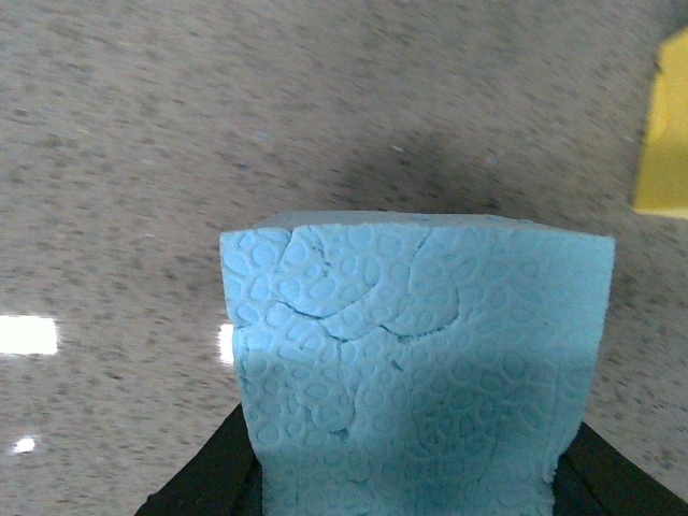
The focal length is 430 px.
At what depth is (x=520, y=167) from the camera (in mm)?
145

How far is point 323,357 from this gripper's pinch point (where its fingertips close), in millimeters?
38

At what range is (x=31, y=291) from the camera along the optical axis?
0.533 ft

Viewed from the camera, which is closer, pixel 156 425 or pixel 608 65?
pixel 608 65

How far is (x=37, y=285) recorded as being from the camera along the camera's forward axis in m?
0.16

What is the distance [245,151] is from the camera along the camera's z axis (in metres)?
0.15

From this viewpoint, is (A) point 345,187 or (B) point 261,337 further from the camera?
(A) point 345,187

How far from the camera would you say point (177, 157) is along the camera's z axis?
154 mm

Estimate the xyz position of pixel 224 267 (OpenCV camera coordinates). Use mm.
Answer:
(-18, 1, 64)

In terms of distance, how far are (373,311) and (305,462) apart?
0.090ft

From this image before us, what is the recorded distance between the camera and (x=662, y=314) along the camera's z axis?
14.5 centimetres

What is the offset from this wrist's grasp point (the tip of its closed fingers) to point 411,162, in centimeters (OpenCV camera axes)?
(1.5, -5.7, 4.7)

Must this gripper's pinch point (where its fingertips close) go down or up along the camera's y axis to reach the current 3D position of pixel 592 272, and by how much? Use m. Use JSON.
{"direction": "up", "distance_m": 0.021}

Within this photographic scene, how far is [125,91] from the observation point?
15.3cm

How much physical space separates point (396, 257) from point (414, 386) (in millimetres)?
20

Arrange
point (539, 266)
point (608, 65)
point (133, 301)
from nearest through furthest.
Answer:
point (539, 266) → point (608, 65) → point (133, 301)

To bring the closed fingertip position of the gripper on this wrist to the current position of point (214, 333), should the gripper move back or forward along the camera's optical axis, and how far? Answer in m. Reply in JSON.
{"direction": "forward", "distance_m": 0.058}

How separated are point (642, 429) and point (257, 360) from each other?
0.499 ft

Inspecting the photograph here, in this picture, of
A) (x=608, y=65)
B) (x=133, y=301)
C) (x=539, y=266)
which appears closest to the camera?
(x=539, y=266)

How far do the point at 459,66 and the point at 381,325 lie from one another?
0.377 ft

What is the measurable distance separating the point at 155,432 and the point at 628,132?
201 millimetres

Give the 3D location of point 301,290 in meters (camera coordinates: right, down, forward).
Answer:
(-0.006, 0.004, 0.063)

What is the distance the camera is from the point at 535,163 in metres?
0.14

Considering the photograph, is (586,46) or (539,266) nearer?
(539,266)

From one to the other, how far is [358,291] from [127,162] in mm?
130

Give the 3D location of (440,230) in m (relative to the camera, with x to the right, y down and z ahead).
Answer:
(0.014, -0.005, 0.061)

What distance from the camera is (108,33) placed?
152mm
